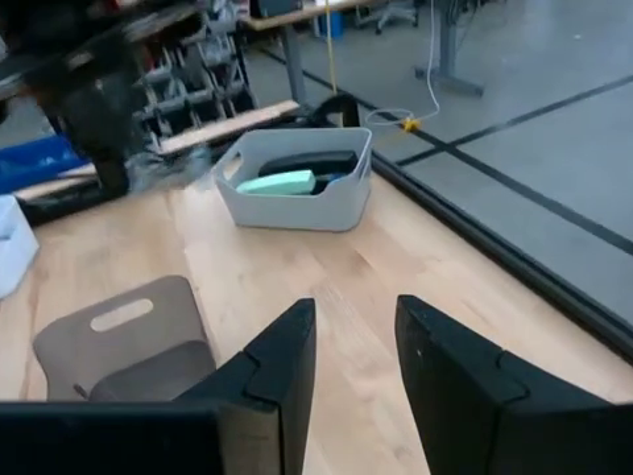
distance camera the white bin near (338, 198)
Answer in a sentence. The white bin near (338, 198) sits about 514 millimetres away.
What's the camera depth reading for the mint-green stapler near (278, 184)? Tell me briefly. Approximately 565 millimetres.
What's the camera's distance to the spot at (95, 259)? Tell me briefly. 585 millimetres.
what depth is the spot at (433, 412) at
Answer in a sentence. It's about 81 millimetres away.
Is the spot at (621, 388) more in the foreground than the spot at (174, 107)? yes
Estimate depth: the spot at (482, 176). Tell me briefly. Approximately 2133 millimetres.
